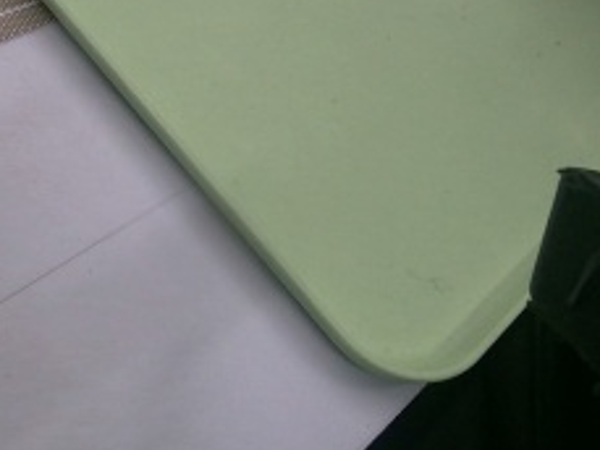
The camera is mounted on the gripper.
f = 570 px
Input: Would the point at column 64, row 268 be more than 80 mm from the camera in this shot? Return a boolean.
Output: True
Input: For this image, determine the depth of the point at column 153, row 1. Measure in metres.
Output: That's 0.24 m.
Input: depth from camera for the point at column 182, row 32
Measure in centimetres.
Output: Looks like 24 cm.
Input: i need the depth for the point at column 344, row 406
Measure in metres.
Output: Roughly 0.19 m.
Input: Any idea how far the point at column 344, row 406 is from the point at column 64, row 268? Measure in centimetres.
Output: Somewhere around 10 cm.
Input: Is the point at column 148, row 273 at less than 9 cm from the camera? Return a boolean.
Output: False
